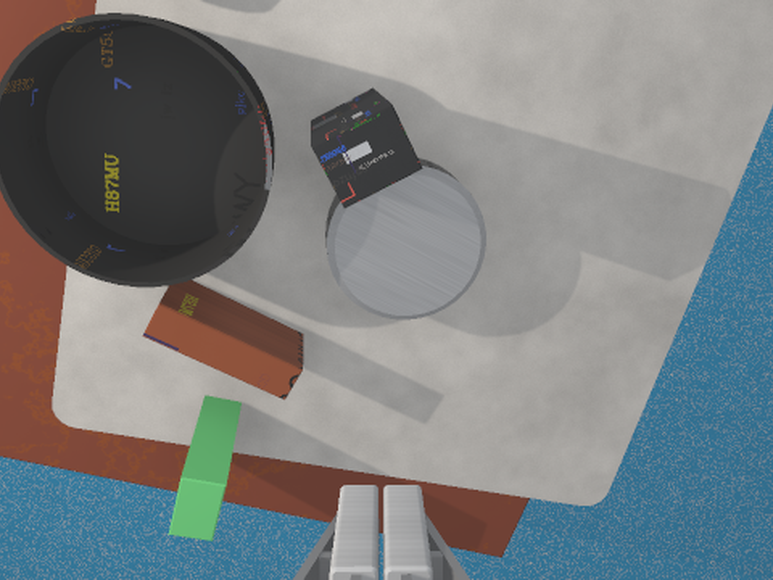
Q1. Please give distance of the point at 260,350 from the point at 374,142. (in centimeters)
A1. 13.4 cm.

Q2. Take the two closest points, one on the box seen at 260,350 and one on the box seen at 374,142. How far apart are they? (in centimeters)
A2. 9.5 cm.

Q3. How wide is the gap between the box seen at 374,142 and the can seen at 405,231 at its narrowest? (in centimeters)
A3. 0.5 cm.

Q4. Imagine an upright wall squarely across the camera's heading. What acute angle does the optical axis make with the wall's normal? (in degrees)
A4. 69°.

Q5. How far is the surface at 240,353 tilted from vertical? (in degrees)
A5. 89°.

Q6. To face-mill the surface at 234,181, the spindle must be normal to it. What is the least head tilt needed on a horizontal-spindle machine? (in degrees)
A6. 90°.

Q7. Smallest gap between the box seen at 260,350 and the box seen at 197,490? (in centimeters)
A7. 3.7 cm.

